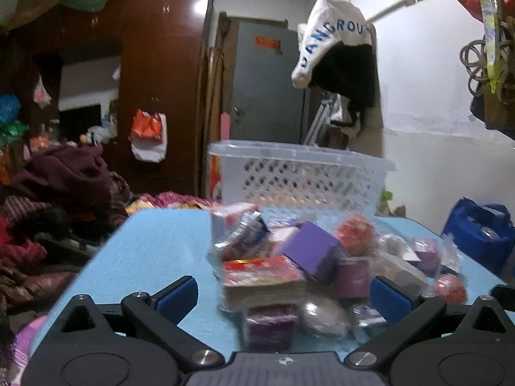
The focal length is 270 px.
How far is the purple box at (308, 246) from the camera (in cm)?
24.8
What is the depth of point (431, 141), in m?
0.969
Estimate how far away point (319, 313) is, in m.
0.218
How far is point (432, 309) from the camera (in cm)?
8.3
